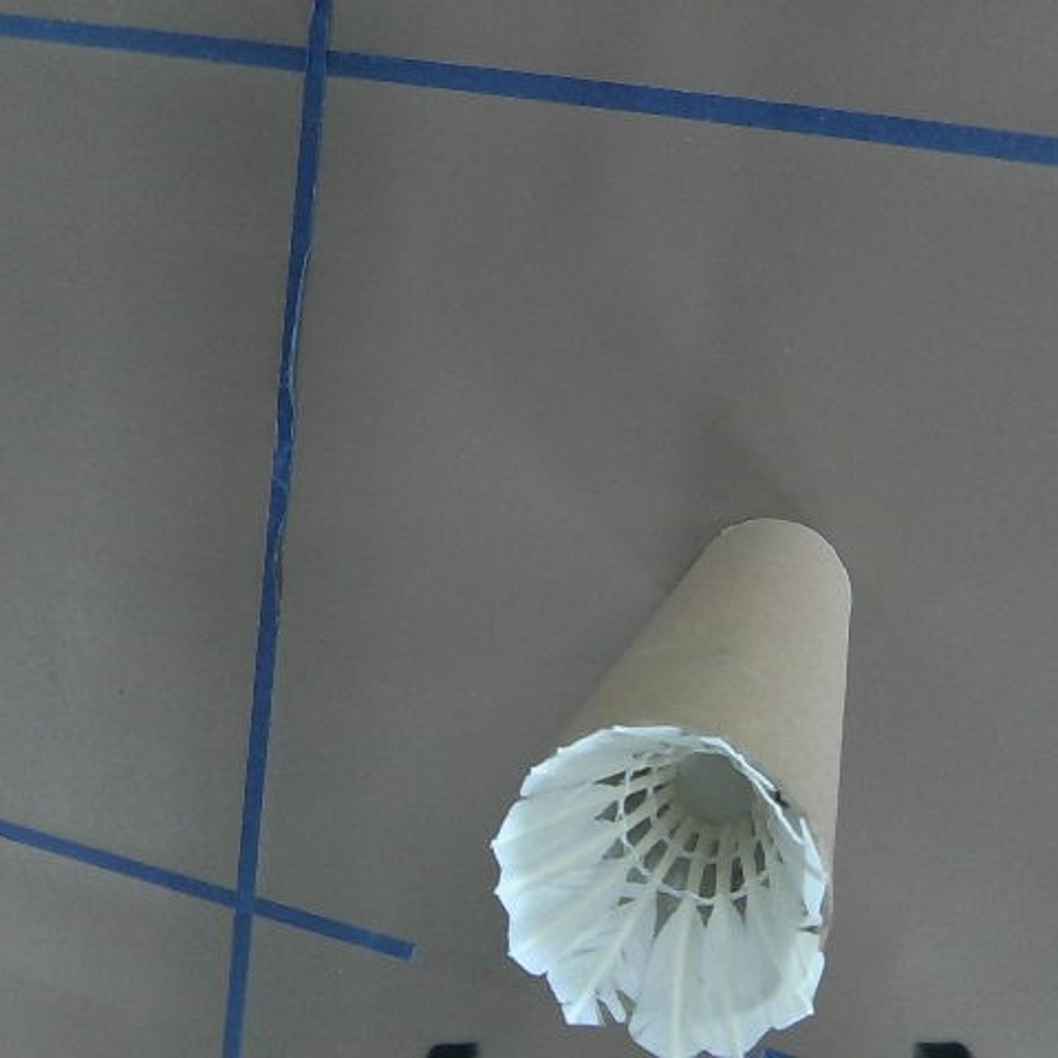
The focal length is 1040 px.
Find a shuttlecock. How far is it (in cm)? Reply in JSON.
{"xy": [664, 849], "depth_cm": 25.8}
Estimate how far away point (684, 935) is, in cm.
23.4
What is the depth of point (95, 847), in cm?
53.5
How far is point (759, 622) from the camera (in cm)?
27.8
